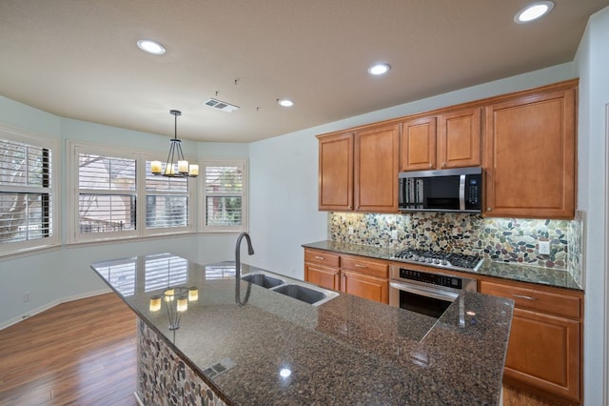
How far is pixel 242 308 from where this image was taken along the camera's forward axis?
4.38ft

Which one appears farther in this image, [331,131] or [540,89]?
[331,131]

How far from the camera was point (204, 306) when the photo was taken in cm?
136

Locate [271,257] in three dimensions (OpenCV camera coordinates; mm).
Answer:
(-608, 1013, 5062)

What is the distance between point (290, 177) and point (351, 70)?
8.10ft

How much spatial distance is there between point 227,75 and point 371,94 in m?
1.52

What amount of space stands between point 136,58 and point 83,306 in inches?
142

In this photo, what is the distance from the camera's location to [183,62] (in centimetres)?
232

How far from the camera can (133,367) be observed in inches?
99.4

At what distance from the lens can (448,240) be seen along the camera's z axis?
295 cm

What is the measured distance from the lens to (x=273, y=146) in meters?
5.04

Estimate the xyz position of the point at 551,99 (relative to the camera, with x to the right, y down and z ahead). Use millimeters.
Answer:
(1938, -810, 2146)

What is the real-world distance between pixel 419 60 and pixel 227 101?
2.09m

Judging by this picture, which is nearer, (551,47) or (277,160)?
(551,47)

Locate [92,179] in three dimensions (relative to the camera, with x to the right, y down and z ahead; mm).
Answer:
(-3302, -364, 4266)

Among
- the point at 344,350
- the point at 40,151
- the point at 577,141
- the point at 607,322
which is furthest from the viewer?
the point at 40,151

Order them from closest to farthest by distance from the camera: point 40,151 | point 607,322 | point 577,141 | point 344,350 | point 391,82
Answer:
point 344,350 < point 607,322 < point 577,141 < point 391,82 < point 40,151

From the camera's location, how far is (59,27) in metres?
1.87

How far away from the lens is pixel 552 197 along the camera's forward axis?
2.15m

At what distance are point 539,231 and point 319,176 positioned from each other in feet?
7.89

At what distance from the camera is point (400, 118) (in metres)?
2.97

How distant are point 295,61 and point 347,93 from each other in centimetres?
86

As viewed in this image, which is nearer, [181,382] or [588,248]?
[181,382]
